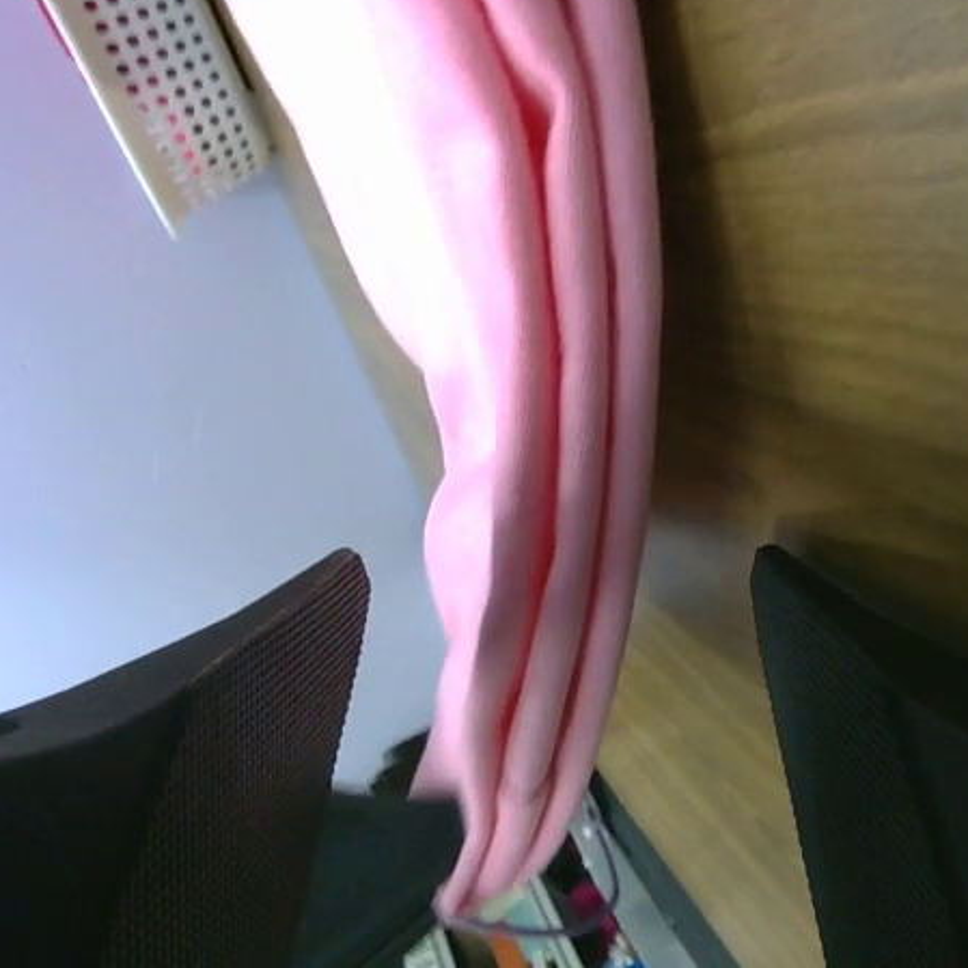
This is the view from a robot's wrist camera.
1. find the forward offset of the pink cloth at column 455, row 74 from the fingertips along the tool axis
Round it.
1 inch
2. right shift needed to reach the pink cloth? Answer yes or no.
No
